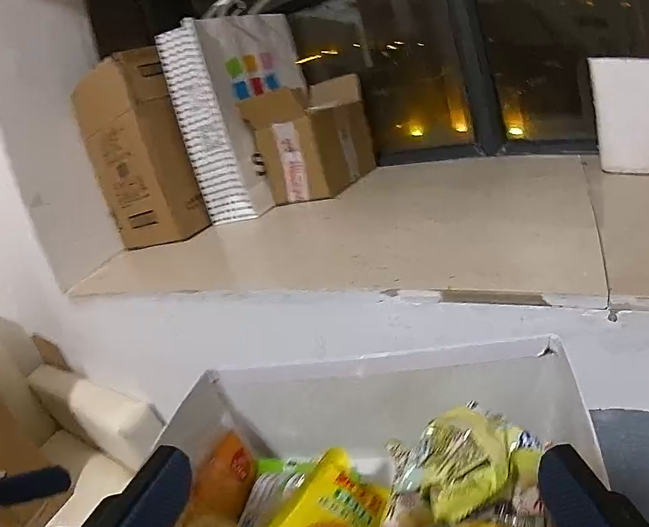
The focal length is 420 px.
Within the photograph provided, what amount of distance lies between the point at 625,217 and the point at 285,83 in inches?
27.94

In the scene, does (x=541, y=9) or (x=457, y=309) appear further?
(x=541, y=9)

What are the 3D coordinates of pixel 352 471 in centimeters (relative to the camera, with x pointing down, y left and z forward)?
(14.8, -1.8, 27.6)

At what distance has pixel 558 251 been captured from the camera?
13.77 inches

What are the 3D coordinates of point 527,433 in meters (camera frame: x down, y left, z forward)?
(0.100, -0.123, 0.218)

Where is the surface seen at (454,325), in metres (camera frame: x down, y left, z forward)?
(0.051, -0.110, 0.342)

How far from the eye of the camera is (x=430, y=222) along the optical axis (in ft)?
1.638

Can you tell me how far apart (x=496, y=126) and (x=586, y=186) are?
0.300 meters

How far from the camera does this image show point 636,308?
0.253 m

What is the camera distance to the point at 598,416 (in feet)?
0.985

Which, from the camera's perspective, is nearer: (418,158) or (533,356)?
(533,356)

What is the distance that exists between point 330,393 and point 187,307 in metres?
0.282

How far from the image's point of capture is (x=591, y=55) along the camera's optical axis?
1.955 ft

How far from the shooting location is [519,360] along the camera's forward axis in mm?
268

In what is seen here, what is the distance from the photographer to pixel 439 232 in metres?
0.462

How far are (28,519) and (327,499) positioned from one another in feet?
2.670

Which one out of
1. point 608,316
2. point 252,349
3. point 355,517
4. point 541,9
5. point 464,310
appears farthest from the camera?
point 541,9

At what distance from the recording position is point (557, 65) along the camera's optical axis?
643 millimetres

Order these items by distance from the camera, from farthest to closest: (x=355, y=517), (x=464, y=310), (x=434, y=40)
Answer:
(x=434, y=40) > (x=464, y=310) > (x=355, y=517)

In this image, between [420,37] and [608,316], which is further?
[420,37]

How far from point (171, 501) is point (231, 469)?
0.252 metres

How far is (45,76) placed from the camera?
2.279ft

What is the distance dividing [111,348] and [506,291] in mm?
716
